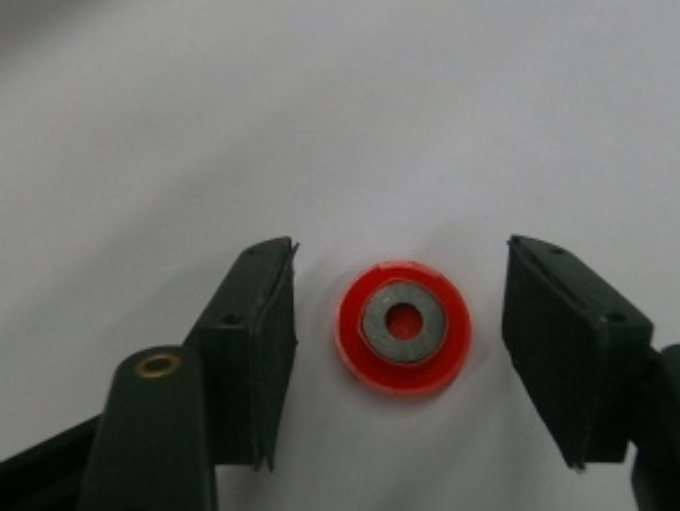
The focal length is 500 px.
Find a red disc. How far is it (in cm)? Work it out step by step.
Position in the image: (405, 380)
Edges: (336, 328), (470, 328)
Size in the image = 470 - 336 = 134 px
Actual size ≈ 2.9 cm
Distance from the camera = focal length · actual size / size in the image = 500 · 2.9 / 134 = 10.8 cm
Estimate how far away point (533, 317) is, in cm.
8.5
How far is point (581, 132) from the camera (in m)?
0.138
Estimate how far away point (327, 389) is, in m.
0.108
